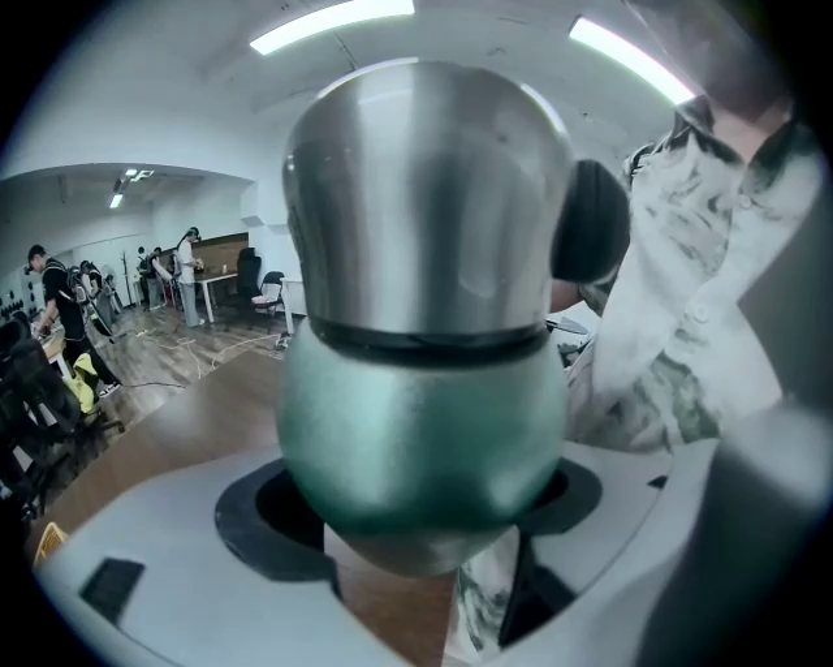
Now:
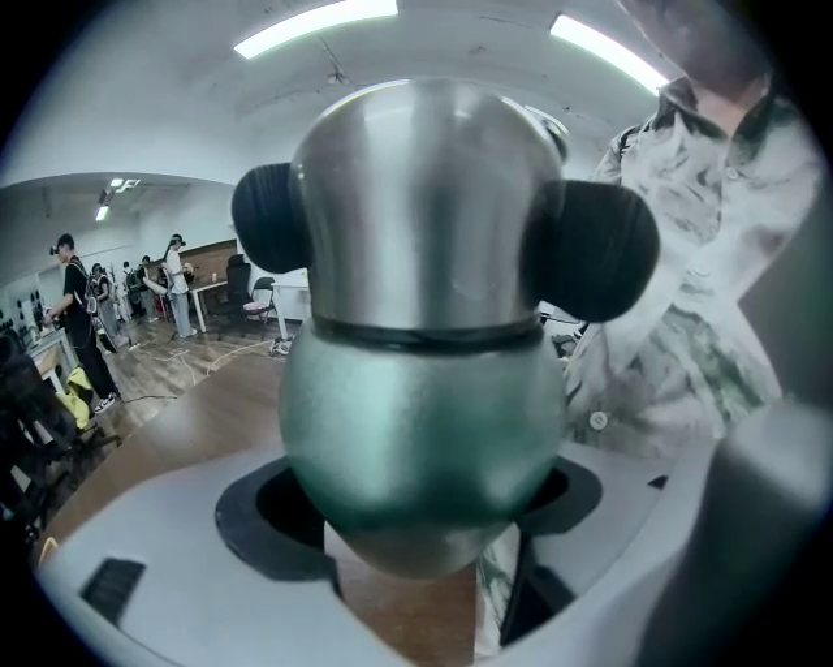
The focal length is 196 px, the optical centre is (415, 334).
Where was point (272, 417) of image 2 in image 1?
[271, 418]
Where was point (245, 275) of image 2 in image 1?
[255, 268]
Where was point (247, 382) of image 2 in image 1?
[250, 379]
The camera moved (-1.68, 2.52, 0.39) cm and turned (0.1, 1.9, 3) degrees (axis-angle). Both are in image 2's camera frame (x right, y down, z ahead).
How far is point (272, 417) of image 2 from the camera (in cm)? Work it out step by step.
Match in image 1: (271, 418)
Lens distortion: too large to triangulate
Depth ≈ 39.2 cm
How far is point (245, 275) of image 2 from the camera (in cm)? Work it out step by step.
Match in image 1: (255, 268)
Lens distortion: too large to triangulate
Depth ≈ 248.9 cm
